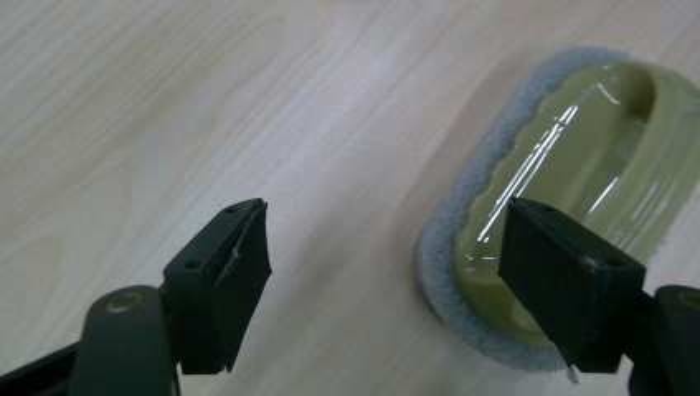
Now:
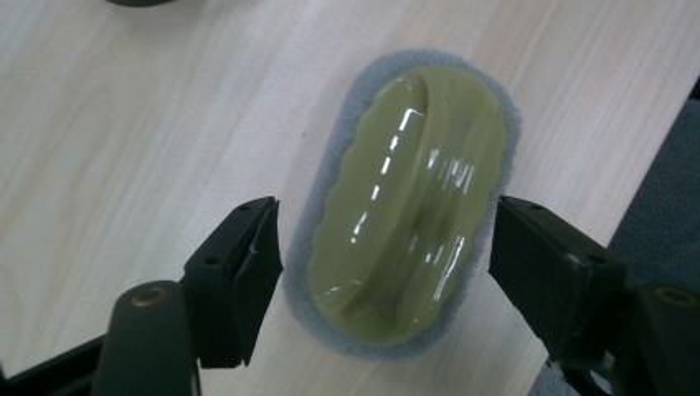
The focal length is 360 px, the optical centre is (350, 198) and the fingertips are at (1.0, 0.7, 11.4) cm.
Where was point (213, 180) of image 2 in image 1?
[358, 134]
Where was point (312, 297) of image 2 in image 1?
[456, 269]
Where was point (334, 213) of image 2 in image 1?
[505, 183]
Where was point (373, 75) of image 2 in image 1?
[563, 62]
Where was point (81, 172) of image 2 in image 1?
[232, 91]
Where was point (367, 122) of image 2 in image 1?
[551, 104]
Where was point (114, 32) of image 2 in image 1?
out of view
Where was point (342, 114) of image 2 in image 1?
[523, 93]
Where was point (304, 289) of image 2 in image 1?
[447, 260]
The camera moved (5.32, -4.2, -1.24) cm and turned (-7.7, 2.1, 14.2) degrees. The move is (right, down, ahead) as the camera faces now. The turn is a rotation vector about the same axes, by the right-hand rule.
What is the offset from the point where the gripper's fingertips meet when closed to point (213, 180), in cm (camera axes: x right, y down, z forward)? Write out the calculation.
In image 1: (358, 134)
Lens distortion: small
Corrected for the turn = (358, 134) rotated by (7.7, -2.1, -14.2) degrees = (322, 85)
Shift in x = 322 - 213 = 109 px
Pixels from centre = 322 - 350 = -28 px
Depth = (focal length · move right - pixels from centre · move ahead) / shift = (360 · 5.32 - (-28) · (-1.24)) / 109 = (1915.2 - 34.72) / 109 = 1880.48 / 109 = 17.3 cm
Right of the camera = (x - centre x) · depth / focal length = (213 - 350) · 17.3 / 360 = -6.6 cm
Down from the camera = (y - centre y) · depth / focal length = (180 - 198) · 17.3 / 360 = -0.9 cm
Offset = (right, down, depth) - fingertips = (-6.6, -0.9, 17.3) - (1.0, 0.7, 11.4) = (-7.6, -1.6, 5.9) cm
Would closing now pinch that exact spot? no
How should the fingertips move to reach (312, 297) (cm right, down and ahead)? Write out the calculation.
In image 1: (456, 269)
Lens distortion: small
Corrected for the turn = (456, 269) rotated by (7.7, -2.1, -14.2) degrees = (449, 194)
Shift in x = 449 - 312 = 137 px
Pixels from centre = 449 - 350 = 99 px
Depth = (focal length · move right - pixels from centre · move ahead) / shift = (360 · 5.32 - 99 · (-1.24)) / 137 = (1915.2 - (-122.76)) / 137 = 2037.96 / 137 = 14.9 cm
Right of the camera = (x - centre x) · depth / focal length = (312 - 350) · 14.9 / 360 = -1.6 cm
Down from the camera = (y - centre y) · depth / focal length = (297 - 198) · 14.9 / 360 = 4.1 cm
Offset = (right, down, depth) - fingertips = (-1.6, 4.1, 14.9) - (1.0, 0.7, 11.4) = (-2.6, 3.4, 3.5) cm
Would closing now pinch that exact spot? no
